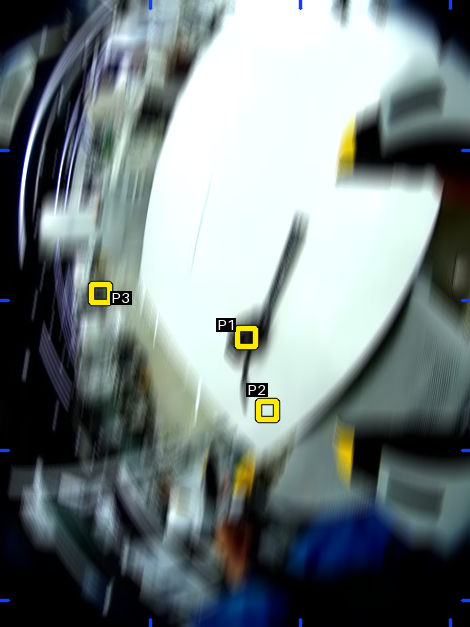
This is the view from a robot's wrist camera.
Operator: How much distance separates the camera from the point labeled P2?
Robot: Looking through the camera, the point labeled P2 is about 51.9 cm away.
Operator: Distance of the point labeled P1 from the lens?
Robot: The camera is separated from the point labeled P1 by 44.6 cm.
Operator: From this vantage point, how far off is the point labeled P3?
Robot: From the viewpoint of this photo, the point labeled P3 is 585.2 cm away.
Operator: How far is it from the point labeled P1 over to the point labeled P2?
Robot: Taking depth into account, the point labeled P1 and the point labeled P2 are 23.2 cm apart.
